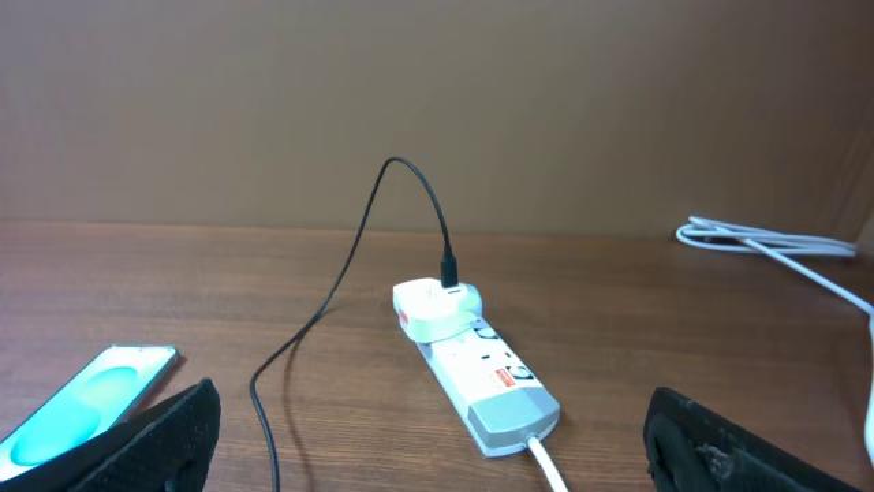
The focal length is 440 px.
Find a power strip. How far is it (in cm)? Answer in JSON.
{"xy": [505, 405], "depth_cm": 31.0}
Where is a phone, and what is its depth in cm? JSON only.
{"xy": [111, 384], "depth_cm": 35.0}
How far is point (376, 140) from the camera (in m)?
0.595
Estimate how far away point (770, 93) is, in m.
0.538
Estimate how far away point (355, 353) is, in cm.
39.9
